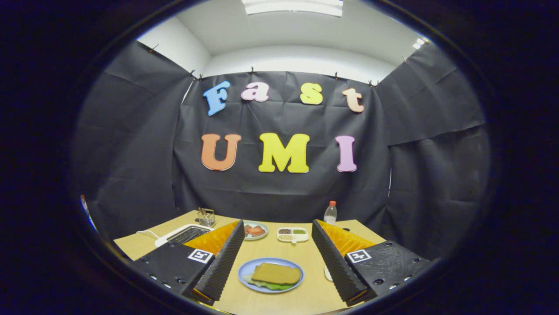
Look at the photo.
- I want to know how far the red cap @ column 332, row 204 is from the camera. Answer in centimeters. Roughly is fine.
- 63 cm
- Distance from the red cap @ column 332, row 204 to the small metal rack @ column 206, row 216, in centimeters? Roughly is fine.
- 65 cm
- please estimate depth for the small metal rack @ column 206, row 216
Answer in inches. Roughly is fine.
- 23 in
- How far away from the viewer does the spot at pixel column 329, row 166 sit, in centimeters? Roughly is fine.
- 99 cm
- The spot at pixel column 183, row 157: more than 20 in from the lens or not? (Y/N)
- Y
